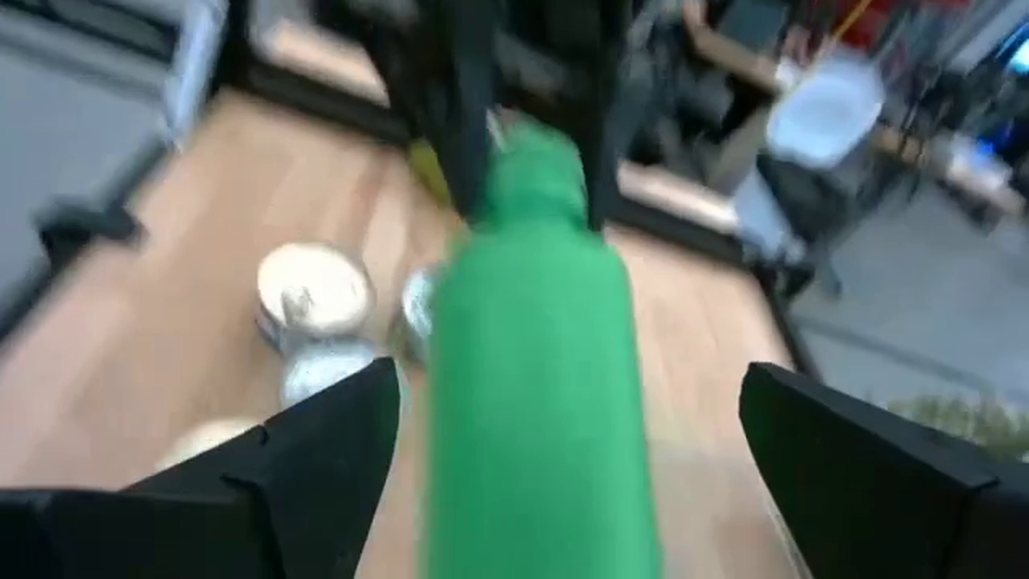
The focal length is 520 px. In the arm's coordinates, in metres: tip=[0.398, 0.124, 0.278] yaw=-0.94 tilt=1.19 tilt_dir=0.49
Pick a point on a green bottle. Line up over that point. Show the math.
Green bottle: pixel (541, 500)
Spot straight below the gripper: (517, 451)
Offset right in the picture ≈ 0.007 m
Offset up in the picture ≈ -0.010 m
Picture right, in the arm's axes = (cos(yaw), sin(yaw)) = (cos(-0.94), sin(-0.94)) = (0.590, -0.808)
Picture up, in the arm's axes = (-sin(yaw), cos(yaw)) = (0.808, 0.590)
Move = offset right × picture right + offset up × picture up = 0.007 × (0.590, -0.808) + (-0.010) × (0.808, 0.590) = (-0.004, -0.012) m
New position = tip + move = (0.398, 0.124) + (-0.004, -0.012) = (0.394, 0.112) m
Distance to move = √((-0.004)² + (-0.012)²) = 0.013 m
Lined up to begin with (within 0.02 m)? 0.013 < 0.02, so yes
